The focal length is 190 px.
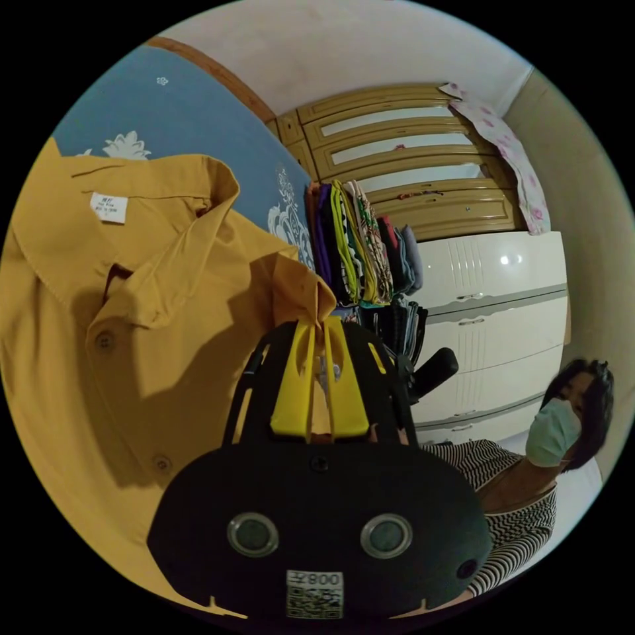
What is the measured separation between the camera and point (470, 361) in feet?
4.60

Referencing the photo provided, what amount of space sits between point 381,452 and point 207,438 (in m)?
0.19

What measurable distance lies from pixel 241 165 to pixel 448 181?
1.85m

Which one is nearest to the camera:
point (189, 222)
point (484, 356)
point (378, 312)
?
point (189, 222)

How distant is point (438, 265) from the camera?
4.333ft

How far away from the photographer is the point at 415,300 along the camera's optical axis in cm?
145.8

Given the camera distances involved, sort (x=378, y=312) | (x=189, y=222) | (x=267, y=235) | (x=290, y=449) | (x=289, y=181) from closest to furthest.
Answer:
1. (x=290, y=449)
2. (x=189, y=222)
3. (x=267, y=235)
4. (x=289, y=181)
5. (x=378, y=312)

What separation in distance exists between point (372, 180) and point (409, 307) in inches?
49.31

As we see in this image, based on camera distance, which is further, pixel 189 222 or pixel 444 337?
pixel 444 337

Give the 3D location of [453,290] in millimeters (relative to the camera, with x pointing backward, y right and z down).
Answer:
(-1322, 1121, -287)

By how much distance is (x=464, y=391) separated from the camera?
149.2 centimetres

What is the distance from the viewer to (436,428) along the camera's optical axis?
1.68 metres

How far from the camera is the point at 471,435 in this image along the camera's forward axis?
1549 mm

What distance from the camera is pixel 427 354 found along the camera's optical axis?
5.058ft

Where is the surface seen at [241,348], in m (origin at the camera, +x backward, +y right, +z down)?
(-0.227, -0.101, 0.031)

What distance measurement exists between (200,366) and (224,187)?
195 millimetres

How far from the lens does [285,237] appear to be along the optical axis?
1.353ft

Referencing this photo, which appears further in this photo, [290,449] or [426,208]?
[426,208]

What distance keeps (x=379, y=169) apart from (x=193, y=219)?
6.229 ft

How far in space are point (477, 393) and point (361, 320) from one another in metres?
1.63

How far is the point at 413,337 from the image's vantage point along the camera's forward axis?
43.99 inches

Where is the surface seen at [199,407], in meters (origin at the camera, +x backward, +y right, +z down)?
(-0.157, -0.124, 0.085)
